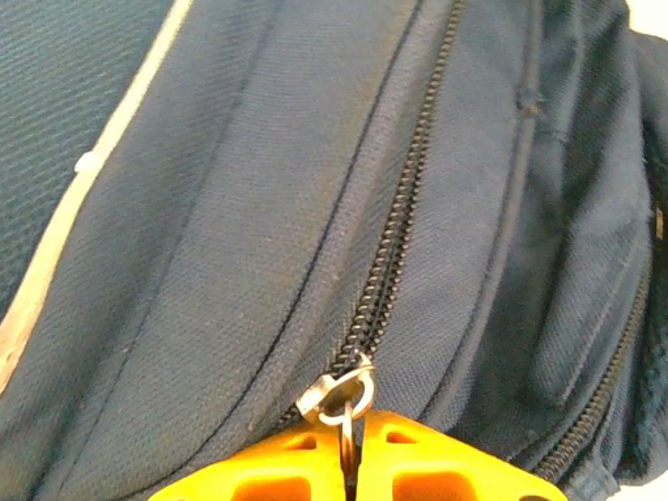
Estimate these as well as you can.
the surface at (16,293) vs the surface at (501,313), which is further away
Tell me briefly.
The more distant is the surface at (501,313).
The surface at (390,202) — depth? Tell me briefly.
About 3.5 in from the camera.
Say the depth of the surface at (373,257). Tell me briefly.
Estimated at 3.4 in.
does the camera sit more than 6.9 in from the surface at (169,458)
(Y/N)
N
distance from camera to the surface at (212,202)? Tell me briefly.
Looks like 3.4 in.
